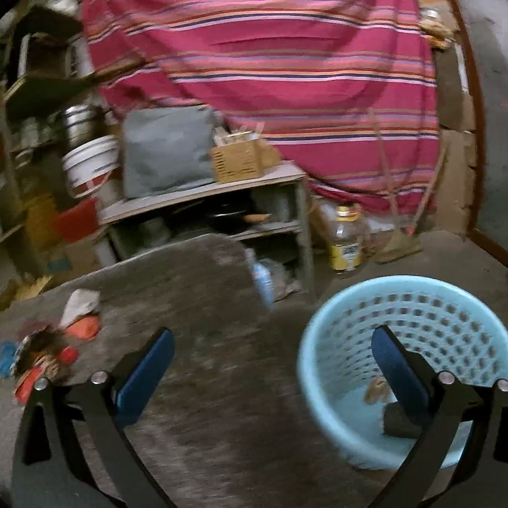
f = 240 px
(1) Which would the camera see as farther away: the light-blue perforated basket seen at (439,321) or the bottle seen at (345,256)?
Solution: The bottle, I'd say.
